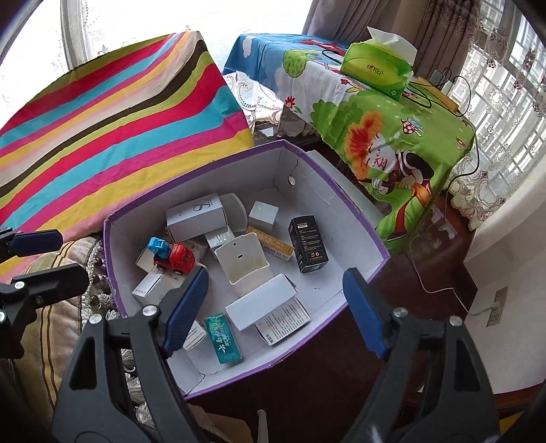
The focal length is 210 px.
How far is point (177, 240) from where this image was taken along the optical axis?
0.911 ft

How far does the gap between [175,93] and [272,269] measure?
0.431 metres

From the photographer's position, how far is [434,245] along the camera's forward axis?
1021 millimetres

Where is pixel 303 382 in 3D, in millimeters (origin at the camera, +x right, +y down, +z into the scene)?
(107, 670, 613)

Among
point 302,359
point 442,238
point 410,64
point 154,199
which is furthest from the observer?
point 442,238

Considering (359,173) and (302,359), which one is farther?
(302,359)

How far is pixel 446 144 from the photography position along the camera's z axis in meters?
0.275

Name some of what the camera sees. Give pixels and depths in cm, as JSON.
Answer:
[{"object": "white plastic wall holder", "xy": [243, 261], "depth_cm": 29.7}, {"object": "teal packet", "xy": [223, 338], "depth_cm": 23.8}, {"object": "black carton", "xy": [308, 244], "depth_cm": 31.9}, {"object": "cartoon-printed cloth", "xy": [392, 136], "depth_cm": 29.1}, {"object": "green tissue pack", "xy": [377, 66], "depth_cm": 29.6}]

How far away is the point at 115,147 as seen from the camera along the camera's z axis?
0.296 metres

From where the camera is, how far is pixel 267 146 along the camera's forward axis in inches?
12.48

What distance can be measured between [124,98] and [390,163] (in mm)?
641

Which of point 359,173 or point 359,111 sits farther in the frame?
point 359,173

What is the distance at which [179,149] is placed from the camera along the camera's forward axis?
1.007ft

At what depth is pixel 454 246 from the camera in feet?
3.382

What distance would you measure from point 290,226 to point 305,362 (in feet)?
2.152

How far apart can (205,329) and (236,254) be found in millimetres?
123

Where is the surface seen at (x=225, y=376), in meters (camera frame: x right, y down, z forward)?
(-0.061, 0.198, 0.189)

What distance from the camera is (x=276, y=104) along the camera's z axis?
1.014 meters
